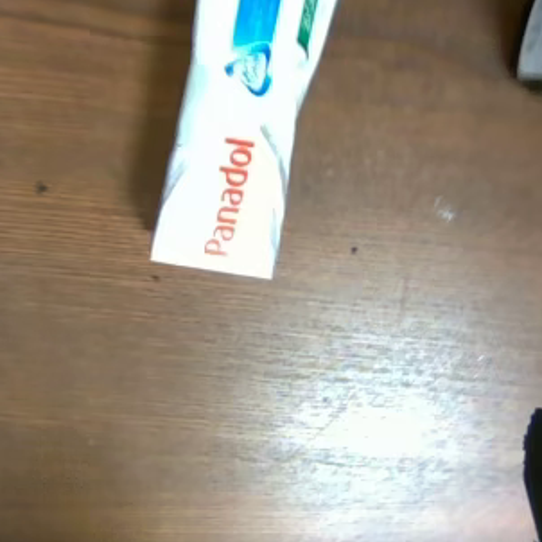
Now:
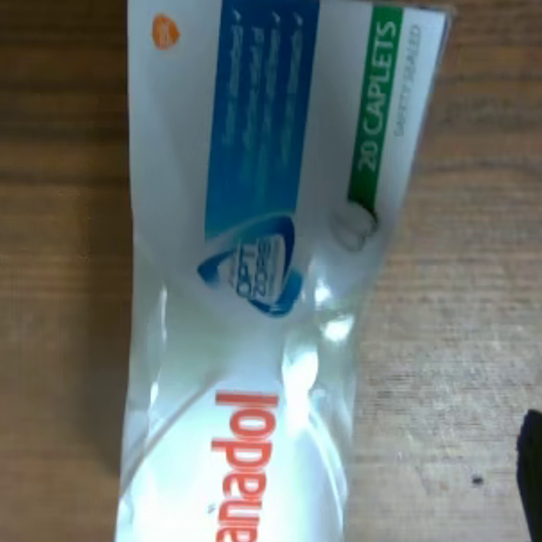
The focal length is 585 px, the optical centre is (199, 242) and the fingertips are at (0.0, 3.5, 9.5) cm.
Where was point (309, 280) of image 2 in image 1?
[275, 80]
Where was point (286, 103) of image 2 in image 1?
out of view
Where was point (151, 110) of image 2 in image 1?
out of view
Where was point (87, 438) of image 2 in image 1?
[132, 202]
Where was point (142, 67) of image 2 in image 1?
out of view
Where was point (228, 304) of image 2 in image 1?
[236, 87]
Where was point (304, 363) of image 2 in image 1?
[269, 127]
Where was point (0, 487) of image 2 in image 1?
[73, 232]
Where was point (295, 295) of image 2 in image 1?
[267, 86]
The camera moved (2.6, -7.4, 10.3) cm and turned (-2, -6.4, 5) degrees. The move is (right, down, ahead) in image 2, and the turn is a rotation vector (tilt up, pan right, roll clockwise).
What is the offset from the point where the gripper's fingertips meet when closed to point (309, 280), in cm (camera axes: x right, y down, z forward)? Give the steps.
In image 1: (275, 80)
Lens distortion: small
Corrected for the turn = (275, 80) rotated by (2, 6.4, -5) degrees = (328, 45)
Disparity in y = 45 - 280 = -235 px
Pixels from centre = 45 - 242 = -197 px
Depth = (focal length * move down - pixels from centre * move ahead) / disparity = (585 * (-7.4) - (-197) * 10.3) / (-235) = (-4329 - (-2029.1)) / (-235) = -2299.9 / (-235) = 9.8 cm
Right of the camera = (x - centre x) * depth / focal length = (309 - 199) * 9.8 / 585 = 1.8 cm
Down from the camera = (y - centre y) * depth / focal length = (280 - 242) * 9.8 / 585 = 0.6 cm
From the fingertips = (right, down, depth) - fingertips = (1.8, 0.6, 9.8) - (0.0, 3.5, 9.5) = (1.8, -2.9, 0.3) cm
If I closed now, would that point be between the fingertips? no
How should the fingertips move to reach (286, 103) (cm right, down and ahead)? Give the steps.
In image 1: out of view, so can't triangulate
Depth ≈ 8.9 cm
Right of the camera = (x - centre x) * depth / focal length = (286 - 199) * 8.9 / 585 = 1.3 cm
Down from the camera = (y - centre y) * depth / focal length = (103 - 242) * 8.9 / 585 = -2.1 cm
From the fingertips = (right, down, depth) - fingertips = (1.3, -2.1, 8.9) - (0.0, 3.5, 9.5) = (1.3, -5.6, -0.6) cm
If I closed now, would that point be between the fingertips? no
